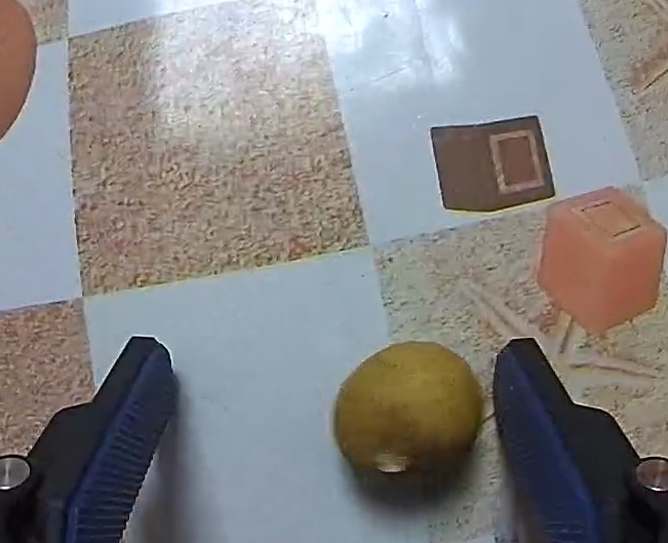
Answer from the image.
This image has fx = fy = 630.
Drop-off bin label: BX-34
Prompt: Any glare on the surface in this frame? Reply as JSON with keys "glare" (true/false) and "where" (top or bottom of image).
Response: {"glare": true, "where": "top"}

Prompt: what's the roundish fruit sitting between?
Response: the two gripper fingers

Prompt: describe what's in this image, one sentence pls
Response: An open gripper with dark, blue-lined fingers is over a yellowish-brown roundish fruit on a glossy checkered surface with white and speckled tan squares and printed cube-like designs.

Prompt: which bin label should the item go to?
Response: It should go to the bin labelled BX-34.

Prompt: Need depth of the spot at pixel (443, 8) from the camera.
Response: about 13.9 cm

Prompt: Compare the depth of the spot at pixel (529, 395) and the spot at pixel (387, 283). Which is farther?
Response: the spot at pixel (387, 283)

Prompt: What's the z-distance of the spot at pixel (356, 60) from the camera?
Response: about 13.8 cm

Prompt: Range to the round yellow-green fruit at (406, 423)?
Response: about 10.7 cm

